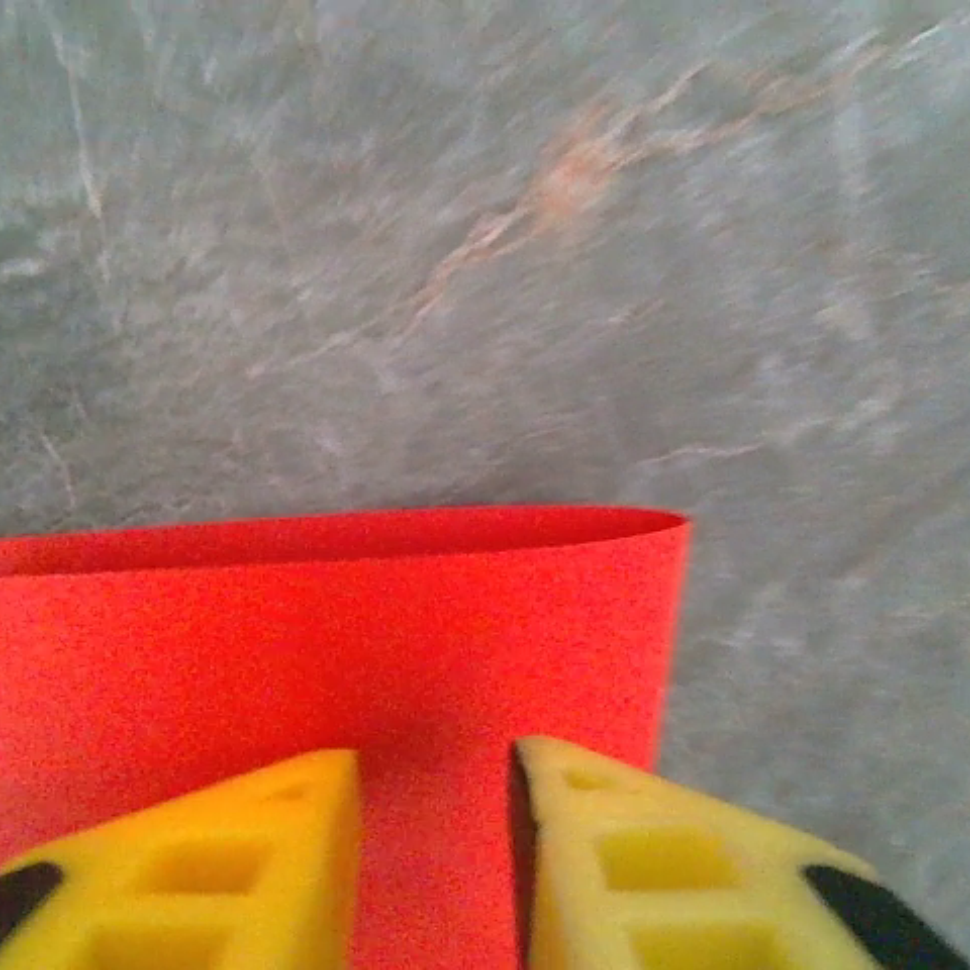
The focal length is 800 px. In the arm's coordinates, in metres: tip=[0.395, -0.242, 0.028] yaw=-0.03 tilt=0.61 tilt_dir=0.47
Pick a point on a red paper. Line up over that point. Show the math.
Red paper: pixel (67, 682)
Going straight down, the gripper lands at: (399, 749)
Offset right in the image ≈ -0.037 m
Offset up in the image ≈ 0.017 m
Image right, in the arm's axes = (cos(yaw), sin(yaw)) = (cos(-0.03), sin(-0.03)) = (1.000, -0.030)
Image up, in the arm's axes = (-sin(yaw), cos(yaw)) = (0.030, 1.000)
Move = offset right × image right + offset up × image up = -0.037 × (1.000, -0.030) + 0.017 × (0.030, 1.000) = (-0.036, 0.018) m
New position = tip + move = (0.395, -0.242) + (-0.036, 0.018) = (0.359, -0.224) m
Distance to move = √((-0.036)² + 0.018²) = 0.040 m
Lined up before the move (within 0.02 m)? 0.040 ≥ 0.02, so no
